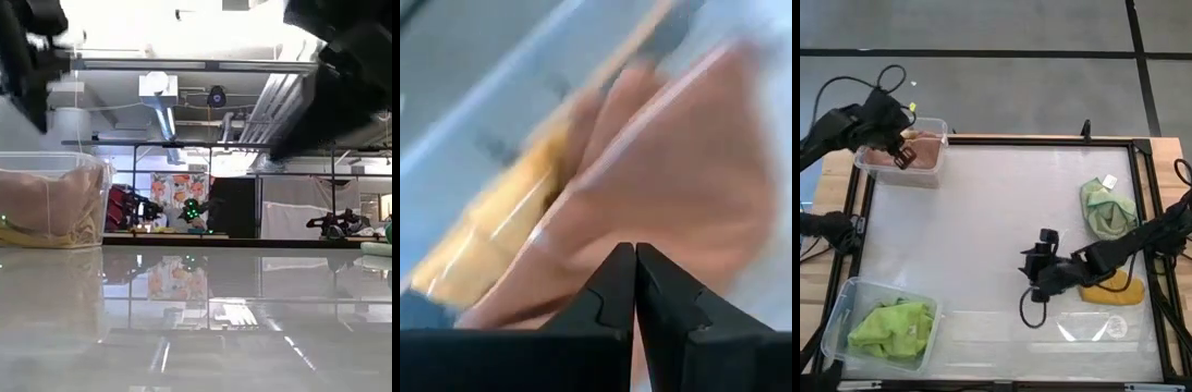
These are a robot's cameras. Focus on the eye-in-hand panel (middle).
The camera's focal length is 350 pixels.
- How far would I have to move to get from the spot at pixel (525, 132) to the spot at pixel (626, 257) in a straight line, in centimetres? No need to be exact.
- 26 cm
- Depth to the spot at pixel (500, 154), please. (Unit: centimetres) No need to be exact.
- 33 cm
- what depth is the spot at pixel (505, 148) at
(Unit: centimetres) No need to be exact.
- 33 cm
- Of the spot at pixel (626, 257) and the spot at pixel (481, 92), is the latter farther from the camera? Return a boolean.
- true
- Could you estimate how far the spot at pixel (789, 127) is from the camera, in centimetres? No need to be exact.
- 28 cm
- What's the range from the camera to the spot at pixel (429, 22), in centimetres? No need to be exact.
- 38 cm
